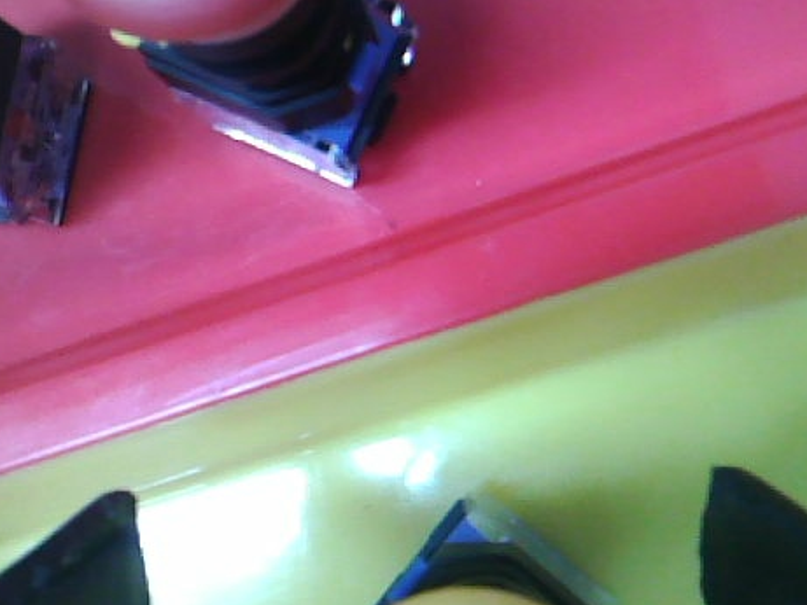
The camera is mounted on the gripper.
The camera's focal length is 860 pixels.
(1) What is the Euclidean distance from the gripper fingertips to the yellow tray at pixel (802, 354)? Reply in plain English.
Solution: The straight-line distance between the gripper tips and the yellow tray at pixel (802, 354) is 89 mm.
(2) What's the lateral misalignment of the red tray at pixel (639, 88) relative to the jaws? Reply in plain English.
Solution: The left/right gap between the gripper fingers and the red tray at pixel (639, 88) measures 41 mm to the right.
(3) Advance the TCP 40 mm along its approach direction: would it remain short of the red tray at pixel (639, 88)?
Solution: Yes.
